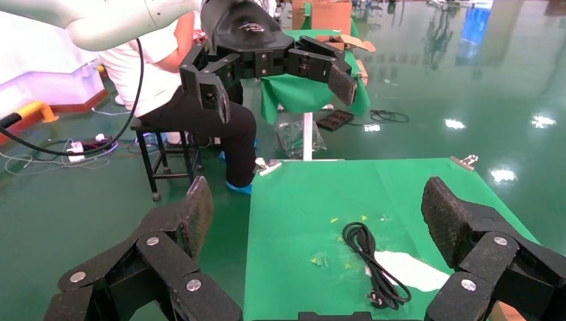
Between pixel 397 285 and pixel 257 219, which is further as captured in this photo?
pixel 257 219

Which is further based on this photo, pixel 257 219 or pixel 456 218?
pixel 257 219

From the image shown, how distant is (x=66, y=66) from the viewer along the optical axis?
8.170ft

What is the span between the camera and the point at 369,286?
0.566 meters

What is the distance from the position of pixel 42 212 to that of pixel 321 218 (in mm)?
1746

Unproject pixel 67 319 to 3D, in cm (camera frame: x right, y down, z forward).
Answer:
(-4.8, 3.6, 7.4)

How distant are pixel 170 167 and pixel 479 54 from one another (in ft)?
11.518

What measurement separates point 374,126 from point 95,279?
2.429 meters

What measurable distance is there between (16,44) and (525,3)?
6370 millimetres

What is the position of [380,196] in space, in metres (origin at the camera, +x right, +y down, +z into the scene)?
(0.232, 0.086, 0.769)

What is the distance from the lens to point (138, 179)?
200.4 centimetres

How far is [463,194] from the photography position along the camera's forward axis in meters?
0.766

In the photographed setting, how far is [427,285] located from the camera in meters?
0.560

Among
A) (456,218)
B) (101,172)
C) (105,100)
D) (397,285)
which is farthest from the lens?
(105,100)

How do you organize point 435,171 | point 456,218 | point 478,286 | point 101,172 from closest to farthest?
point 478,286
point 456,218
point 435,171
point 101,172

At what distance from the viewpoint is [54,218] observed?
1732 mm

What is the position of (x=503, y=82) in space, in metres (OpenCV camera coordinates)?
(2.081, -0.734, 2.990)

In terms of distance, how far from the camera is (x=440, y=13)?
16.035 ft

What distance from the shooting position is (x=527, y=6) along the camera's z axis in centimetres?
491.2

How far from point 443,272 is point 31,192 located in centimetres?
220.8

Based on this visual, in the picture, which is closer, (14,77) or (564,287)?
(564,287)

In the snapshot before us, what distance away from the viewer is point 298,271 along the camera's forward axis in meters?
0.599

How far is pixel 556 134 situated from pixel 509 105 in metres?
0.478
